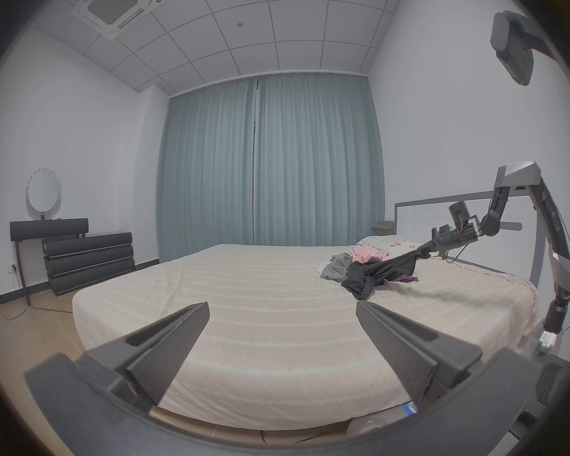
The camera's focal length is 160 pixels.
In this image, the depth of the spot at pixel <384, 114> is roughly 158 cm.
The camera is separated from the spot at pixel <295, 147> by 190 cm.
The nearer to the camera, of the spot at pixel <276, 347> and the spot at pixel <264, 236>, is the spot at pixel <276, 347>.
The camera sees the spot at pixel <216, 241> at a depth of 204 cm.
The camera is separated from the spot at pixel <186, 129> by 200 cm.
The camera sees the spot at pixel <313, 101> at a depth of 184 cm.
